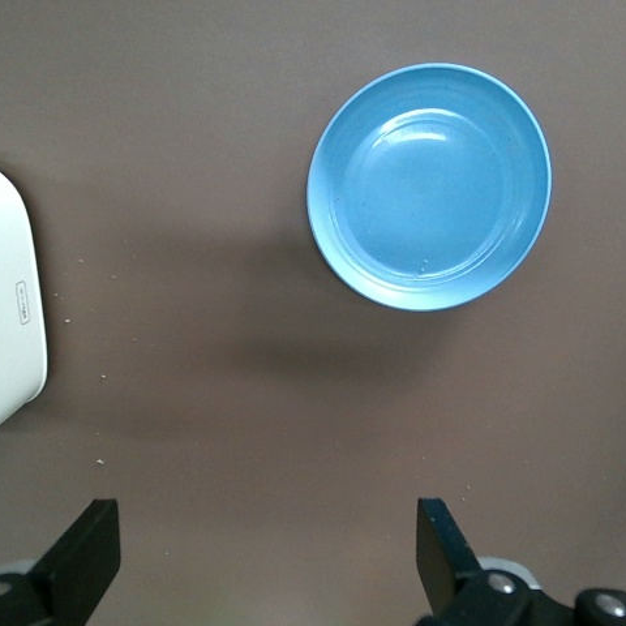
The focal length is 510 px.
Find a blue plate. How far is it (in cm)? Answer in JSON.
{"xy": [432, 172], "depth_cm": 42.8}
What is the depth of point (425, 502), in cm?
14.7
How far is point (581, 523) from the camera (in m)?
0.545
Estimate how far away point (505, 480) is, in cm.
53.0
